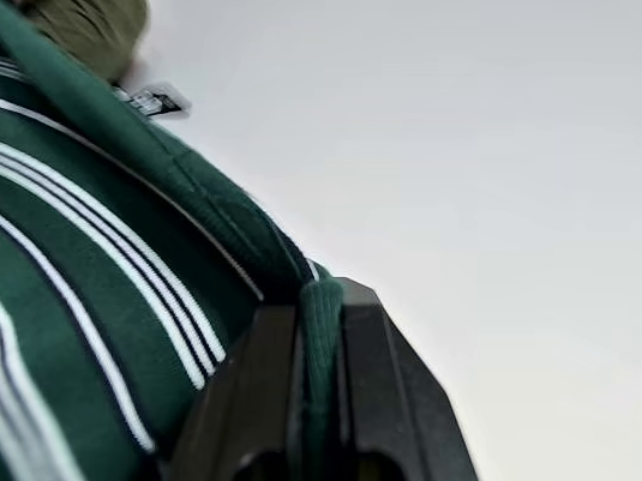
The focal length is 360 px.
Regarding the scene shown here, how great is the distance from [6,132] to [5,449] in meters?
0.09

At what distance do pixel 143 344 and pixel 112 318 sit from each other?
0.01 m

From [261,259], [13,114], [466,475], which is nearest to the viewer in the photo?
[466,475]

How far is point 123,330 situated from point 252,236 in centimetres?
3.9

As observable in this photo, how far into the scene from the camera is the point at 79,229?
0.10 m

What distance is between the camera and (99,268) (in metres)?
0.10

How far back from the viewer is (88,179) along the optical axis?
0.11 m

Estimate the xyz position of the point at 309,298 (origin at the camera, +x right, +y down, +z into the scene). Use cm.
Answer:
(-0.3, 1.2, 7.6)

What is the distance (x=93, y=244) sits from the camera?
0.328ft

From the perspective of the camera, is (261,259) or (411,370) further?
(261,259)

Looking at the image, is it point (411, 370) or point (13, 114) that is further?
point (13, 114)

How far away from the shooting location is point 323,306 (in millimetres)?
74

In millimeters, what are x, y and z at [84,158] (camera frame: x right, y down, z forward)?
(-72, -25, 113)

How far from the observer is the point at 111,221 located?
10.3 cm

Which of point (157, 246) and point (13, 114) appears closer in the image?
point (157, 246)

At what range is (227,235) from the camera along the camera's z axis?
92 mm

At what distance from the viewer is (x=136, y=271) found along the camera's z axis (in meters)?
0.10

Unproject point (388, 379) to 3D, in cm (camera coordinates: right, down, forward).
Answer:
(1.1, 2.4, 6.1)

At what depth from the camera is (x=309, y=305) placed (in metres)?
0.07

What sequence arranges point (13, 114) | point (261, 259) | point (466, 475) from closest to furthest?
point (466, 475), point (261, 259), point (13, 114)

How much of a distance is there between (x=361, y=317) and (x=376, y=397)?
0.02 meters
